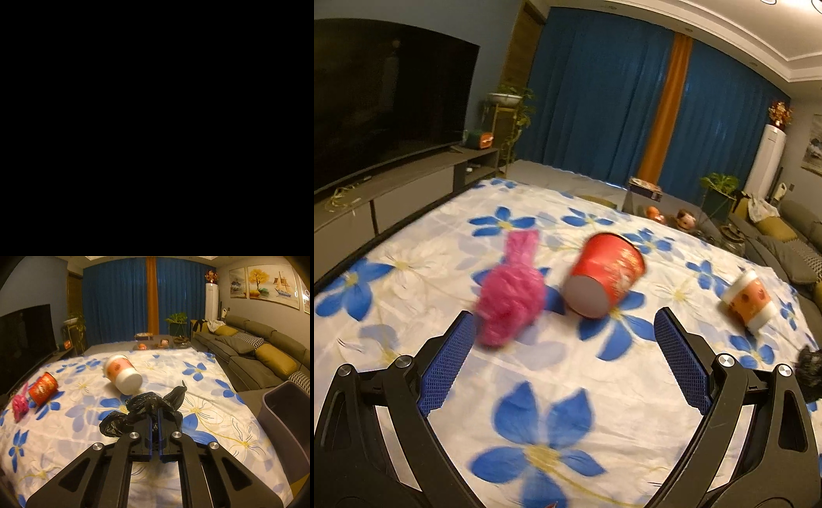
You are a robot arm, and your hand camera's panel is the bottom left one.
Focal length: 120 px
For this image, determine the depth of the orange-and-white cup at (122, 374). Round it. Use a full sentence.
Measured from the camera, the orange-and-white cup at (122, 374) is 23 centimetres away.

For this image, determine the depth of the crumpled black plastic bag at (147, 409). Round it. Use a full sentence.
Measured from the camera, the crumpled black plastic bag at (147, 409) is 12 centimetres away.

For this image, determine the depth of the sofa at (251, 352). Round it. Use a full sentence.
Measured from the camera, the sofa at (251, 352) is 122 centimetres away.

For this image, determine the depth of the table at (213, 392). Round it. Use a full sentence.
Measured from the camera, the table at (213, 392) is 26 centimetres away.

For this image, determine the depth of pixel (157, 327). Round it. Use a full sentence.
Measured from the camera, pixel (157, 327) is 285 centimetres away.

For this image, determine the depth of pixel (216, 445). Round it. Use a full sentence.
Measured from the camera, pixel (216, 445) is 6 centimetres away.

